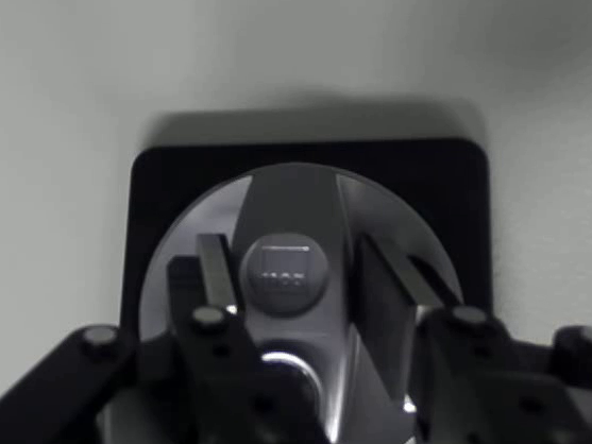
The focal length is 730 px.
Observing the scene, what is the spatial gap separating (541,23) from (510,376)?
107mm

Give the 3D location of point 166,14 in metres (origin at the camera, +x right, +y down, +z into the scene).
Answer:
(-0.036, -0.059, 0.201)

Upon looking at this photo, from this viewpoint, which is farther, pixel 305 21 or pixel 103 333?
pixel 305 21

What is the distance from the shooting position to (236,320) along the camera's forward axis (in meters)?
0.125

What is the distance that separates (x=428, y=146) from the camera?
7.31 inches

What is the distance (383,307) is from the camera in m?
0.147

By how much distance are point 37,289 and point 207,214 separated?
0.057 meters

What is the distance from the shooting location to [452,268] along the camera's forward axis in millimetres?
174

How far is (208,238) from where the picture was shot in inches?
6.51

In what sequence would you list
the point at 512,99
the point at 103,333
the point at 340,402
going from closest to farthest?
the point at 103,333
the point at 340,402
the point at 512,99

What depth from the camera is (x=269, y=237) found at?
0.157 metres

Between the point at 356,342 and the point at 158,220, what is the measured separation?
0.060 m

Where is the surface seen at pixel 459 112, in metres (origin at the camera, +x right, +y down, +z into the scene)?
(0.038, -0.027, 0.187)

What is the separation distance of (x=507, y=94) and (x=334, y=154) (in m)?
0.042

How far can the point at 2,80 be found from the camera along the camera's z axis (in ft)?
0.672

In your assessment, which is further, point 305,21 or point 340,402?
point 305,21

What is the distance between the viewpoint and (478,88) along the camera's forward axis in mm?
187

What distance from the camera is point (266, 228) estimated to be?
159mm

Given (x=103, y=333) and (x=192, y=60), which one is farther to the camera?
(x=192, y=60)

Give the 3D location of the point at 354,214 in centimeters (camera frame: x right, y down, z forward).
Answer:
(1.2, -0.2, 17.1)

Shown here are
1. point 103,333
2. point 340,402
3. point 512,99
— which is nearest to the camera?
point 103,333

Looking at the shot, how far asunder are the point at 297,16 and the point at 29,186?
3.48 inches
